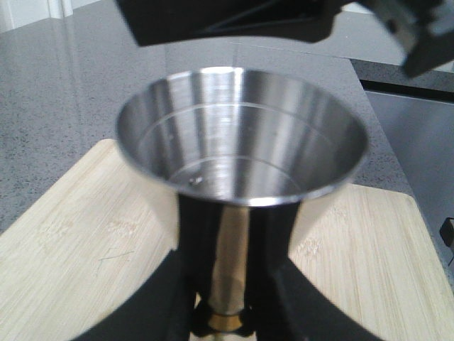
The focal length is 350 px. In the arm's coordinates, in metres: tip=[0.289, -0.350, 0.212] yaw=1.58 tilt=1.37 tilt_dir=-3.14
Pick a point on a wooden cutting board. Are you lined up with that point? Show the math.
Wooden cutting board: at (89, 241)
Spot straight below the gripper: (226, 255)
Offset right in the image ≈ -0.081 m
Offset up in the image ≈ 0.078 m
Image right, in the arm's axes = (cos(yaw), sin(yaw)) = (cos(1.58), sin(1.58)) = (-0.009, 1.000)
Image up, in the arm's axes = (-sin(yaw), cos(yaw)) = (-1.000, -0.009)
Move = offset right × image right + offset up × image up = -0.081 × (-0.009, 1.000) + 0.078 × (-1.000, -0.009) = (-0.077, -0.082) m
Target = tip + move = (0.289, -0.350) + (-0.077, -0.082) = (0.212, -0.432) m
Length of the move = √((-0.077)² + (-0.082)²) = 0.112 m
Lined up (within 0.02 m)? 0.112 ≥ 0.02, so no
